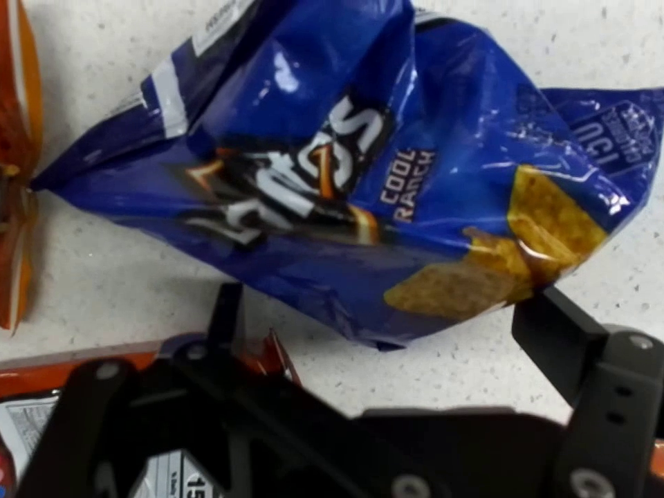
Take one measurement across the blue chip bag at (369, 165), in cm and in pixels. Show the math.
Real size ≈ 12.4 cm
Edges: (140, 88), (601, 244)
Size in the image = √((601 - 140)² + (244 - 88)²) = 487 px
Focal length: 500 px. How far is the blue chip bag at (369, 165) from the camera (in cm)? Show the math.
Distance from the camera = focal length × real size / size in the image = 500 × 12.4 / 487 = 12.7 cm
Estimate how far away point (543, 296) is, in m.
0.14
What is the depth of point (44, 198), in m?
0.18
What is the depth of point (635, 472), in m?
0.07
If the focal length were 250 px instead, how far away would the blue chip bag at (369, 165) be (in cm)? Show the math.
Distance from the camera = focal length × real size / size in the image = 250 × 12.4 / 487 = 6.4 cm
